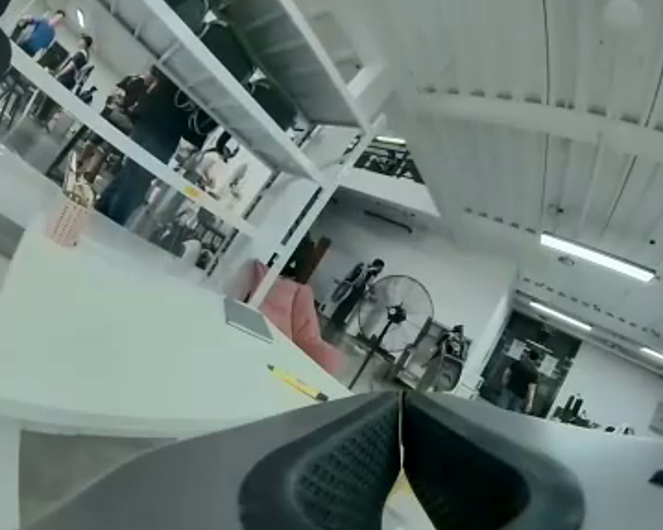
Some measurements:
Pick the farther one: point (x=425, y=252) or point (x=320, y=281).
[A] point (x=320, y=281)
[B] point (x=425, y=252)
A
Would point (x=652, y=314) be more than 2 m from the camera in this shot?
[A] Yes
[B] No
A
Which has the larger distance to the camera, point (x=172, y=320) or point (x=536, y=215)?
[A] point (x=536, y=215)
[B] point (x=172, y=320)
A
I need the actual distance from point (x=652, y=314) to point (x=532, y=300), not the on-screen one.
[A] 9.75 m
[B] 20.29 m
[C] 4.69 m
[D] 2.25 m
D
What's the as-the-crow-flies distance from point (x=632, y=265) to point (x=320, y=281)?
[A] 5.25 m
[B] 3.34 m
A
